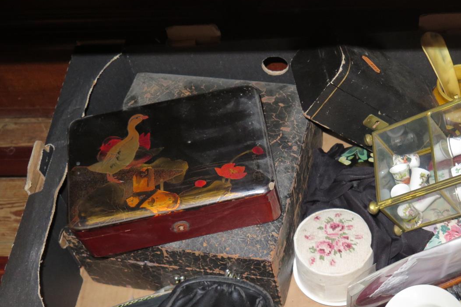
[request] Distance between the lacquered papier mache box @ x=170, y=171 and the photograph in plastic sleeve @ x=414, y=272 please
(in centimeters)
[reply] Approximately 25.1 cm.
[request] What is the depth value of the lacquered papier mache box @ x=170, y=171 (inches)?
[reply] I'd say 33.7 in.
